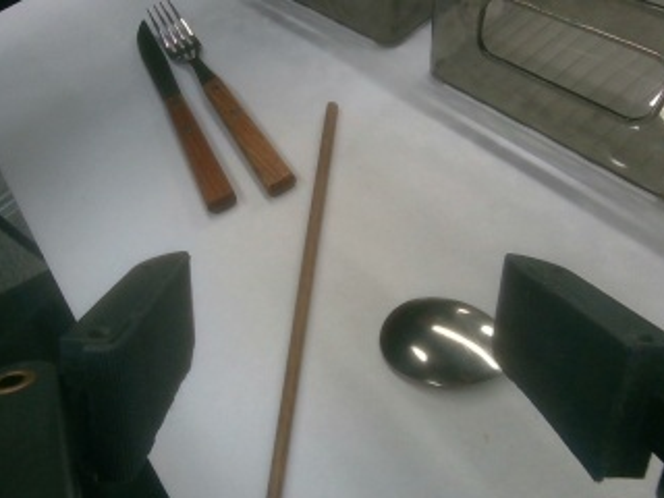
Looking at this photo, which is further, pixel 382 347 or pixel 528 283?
pixel 382 347

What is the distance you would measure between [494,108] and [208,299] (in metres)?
0.180

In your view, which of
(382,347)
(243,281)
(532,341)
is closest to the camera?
(532,341)

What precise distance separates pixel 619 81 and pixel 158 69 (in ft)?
0.865

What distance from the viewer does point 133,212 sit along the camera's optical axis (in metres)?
0.244

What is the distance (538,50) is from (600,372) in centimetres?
17.4

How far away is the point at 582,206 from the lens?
212 mm

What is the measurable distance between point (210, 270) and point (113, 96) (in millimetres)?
166

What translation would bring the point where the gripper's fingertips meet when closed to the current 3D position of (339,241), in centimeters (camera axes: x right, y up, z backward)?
(0.2, 1.2, -10.6)

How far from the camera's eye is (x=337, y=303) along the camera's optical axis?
20.2 cm

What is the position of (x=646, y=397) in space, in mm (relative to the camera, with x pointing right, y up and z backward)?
(47, -22, -70)

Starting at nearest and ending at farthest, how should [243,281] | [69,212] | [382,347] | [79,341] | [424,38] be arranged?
[79,341]
[382,347]
[243,281]
[69,212]
[424,38]

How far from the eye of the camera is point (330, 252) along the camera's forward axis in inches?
8.52

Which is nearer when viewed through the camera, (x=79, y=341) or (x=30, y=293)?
(x=79, y=341)

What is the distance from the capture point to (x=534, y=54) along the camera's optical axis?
0.205 meters

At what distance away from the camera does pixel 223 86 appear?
273 millimetres

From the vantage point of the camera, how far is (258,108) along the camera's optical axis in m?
0.274

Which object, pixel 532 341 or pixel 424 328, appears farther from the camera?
pixel 424 328

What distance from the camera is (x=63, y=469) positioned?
0.152 ft

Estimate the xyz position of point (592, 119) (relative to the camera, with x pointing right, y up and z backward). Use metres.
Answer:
(0.113, 0.057, -0.204)

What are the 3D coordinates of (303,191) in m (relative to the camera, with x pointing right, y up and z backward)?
(-0.015, 0.030, -0.237)

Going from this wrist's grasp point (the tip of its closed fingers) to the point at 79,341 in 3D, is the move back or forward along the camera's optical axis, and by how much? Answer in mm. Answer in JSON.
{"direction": "back", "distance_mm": 50}

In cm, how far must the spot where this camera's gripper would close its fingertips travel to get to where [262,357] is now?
9.5

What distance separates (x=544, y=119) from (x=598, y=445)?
0.612ft

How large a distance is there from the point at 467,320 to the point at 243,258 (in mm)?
107

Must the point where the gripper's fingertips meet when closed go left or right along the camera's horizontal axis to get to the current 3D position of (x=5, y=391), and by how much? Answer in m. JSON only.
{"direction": "left", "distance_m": 0.046}

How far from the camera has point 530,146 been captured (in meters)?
0.233
